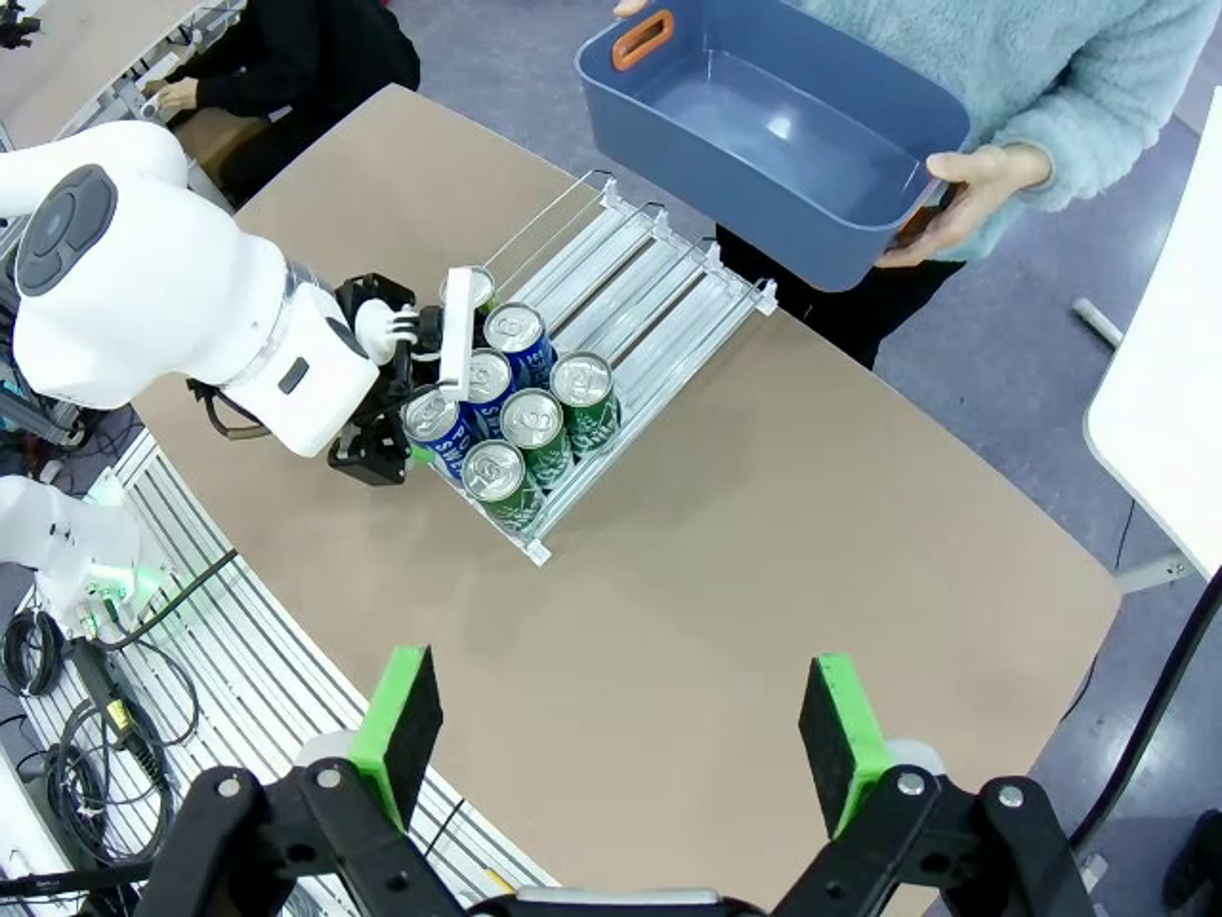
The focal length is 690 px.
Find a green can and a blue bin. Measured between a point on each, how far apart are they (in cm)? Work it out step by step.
Green can: at (531, 419), depth ≈ 55.2 cm
Blue bin: at (791, 132), depth ≈ 53.4 cm
Gap across the image ≈ 33.7 cm
Depth gap = 55.2 − 53.4 = 1.8 cm
Straight-line distance = √(gap across the image² + depth gap²) = √(33.7² + 1.8²) = 33.7 cm
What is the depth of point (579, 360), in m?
0.56
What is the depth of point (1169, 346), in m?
0.68
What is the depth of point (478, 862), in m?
0.69
